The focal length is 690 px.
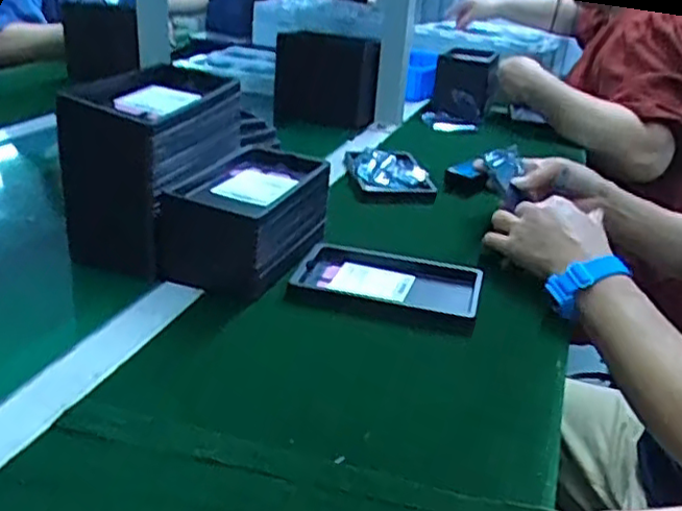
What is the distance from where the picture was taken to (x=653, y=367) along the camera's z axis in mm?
500

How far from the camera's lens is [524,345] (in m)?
0.55

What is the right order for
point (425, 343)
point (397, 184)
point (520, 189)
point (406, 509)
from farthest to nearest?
point (397, 184)
point (520, 189)
point (425, 343)
point (406, 509)

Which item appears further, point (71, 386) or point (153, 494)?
point (71, 386)

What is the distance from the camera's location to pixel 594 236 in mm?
590

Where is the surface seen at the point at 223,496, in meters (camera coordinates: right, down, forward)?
(-0.066, 0.135, 0.384)

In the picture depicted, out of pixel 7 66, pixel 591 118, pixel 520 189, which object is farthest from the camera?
pixel 7 66

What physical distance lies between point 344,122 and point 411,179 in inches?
11.65

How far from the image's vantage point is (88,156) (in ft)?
1.86

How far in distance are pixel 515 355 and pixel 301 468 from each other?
0.21 meters

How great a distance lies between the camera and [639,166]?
964mm

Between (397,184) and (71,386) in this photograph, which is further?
(397,184)

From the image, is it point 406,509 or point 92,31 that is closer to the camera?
point 406,509

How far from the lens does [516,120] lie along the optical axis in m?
1.09

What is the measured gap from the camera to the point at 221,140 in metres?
0.64

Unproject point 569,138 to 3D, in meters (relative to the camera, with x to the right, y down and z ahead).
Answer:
(0.350, -0.179, 1.052)

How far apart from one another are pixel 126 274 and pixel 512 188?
397 mm

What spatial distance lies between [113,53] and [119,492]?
37.71 inches

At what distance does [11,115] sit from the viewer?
54.31 inches

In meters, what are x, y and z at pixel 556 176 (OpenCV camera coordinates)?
(0.221, -0.081, 0.707)

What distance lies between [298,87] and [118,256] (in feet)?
1.80

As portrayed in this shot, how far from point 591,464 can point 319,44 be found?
2.238ft

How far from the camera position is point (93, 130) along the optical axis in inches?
21.75
